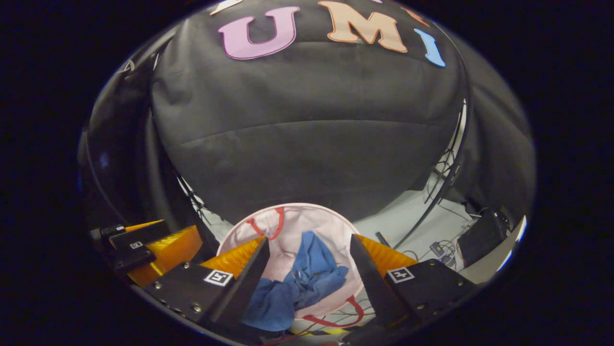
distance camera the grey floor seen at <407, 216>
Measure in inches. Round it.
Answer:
Roughly 37 inches from the viewpoint.
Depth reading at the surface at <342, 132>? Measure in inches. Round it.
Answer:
Approximately 20 inches.
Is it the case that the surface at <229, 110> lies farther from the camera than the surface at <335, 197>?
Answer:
No
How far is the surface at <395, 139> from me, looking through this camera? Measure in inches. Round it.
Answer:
Maybe 21 inches.
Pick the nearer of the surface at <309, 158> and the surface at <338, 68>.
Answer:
The surface at <338, 68>, I think.
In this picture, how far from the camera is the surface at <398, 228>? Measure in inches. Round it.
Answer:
I'd say 35 inches.
